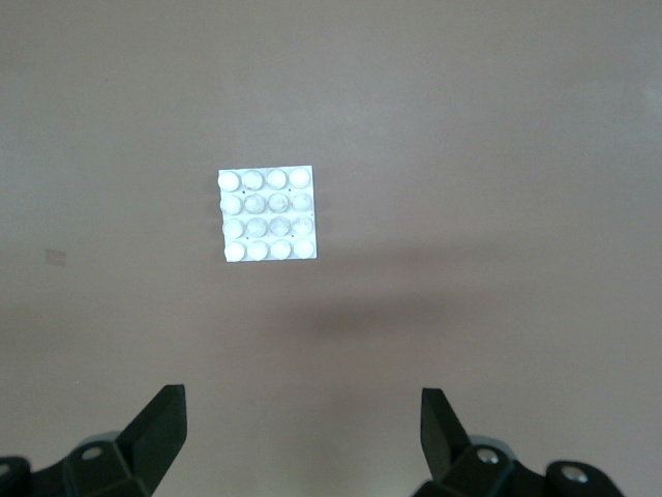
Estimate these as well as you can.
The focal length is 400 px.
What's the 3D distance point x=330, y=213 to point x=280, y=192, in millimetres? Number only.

75

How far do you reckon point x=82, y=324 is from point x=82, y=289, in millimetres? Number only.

54

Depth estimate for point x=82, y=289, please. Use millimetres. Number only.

582

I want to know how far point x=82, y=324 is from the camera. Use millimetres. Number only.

591

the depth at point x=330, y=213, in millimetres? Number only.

560

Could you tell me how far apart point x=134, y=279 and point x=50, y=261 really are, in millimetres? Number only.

126

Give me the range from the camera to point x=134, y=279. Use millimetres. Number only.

579

